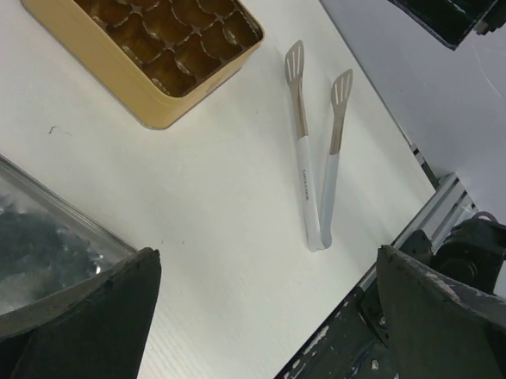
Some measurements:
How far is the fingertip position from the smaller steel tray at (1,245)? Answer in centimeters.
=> Distance is 23.5 cm.
